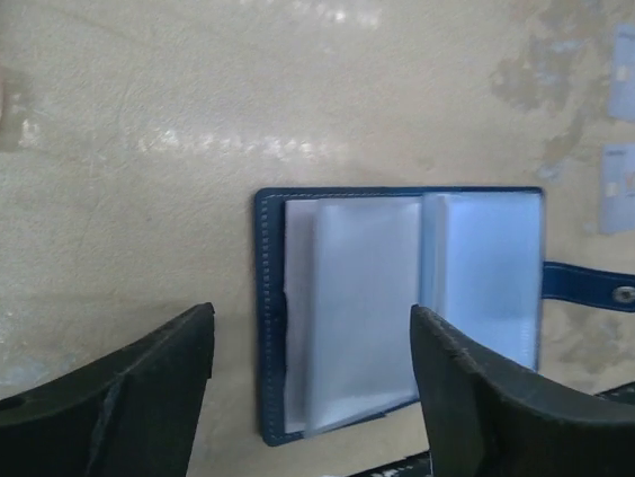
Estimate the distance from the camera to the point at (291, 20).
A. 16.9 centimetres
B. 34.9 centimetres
A
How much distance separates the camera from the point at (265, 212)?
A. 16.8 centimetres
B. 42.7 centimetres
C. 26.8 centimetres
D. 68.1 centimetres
A
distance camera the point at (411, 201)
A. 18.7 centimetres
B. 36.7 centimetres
A
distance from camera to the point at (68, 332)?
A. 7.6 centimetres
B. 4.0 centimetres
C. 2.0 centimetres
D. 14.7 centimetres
D
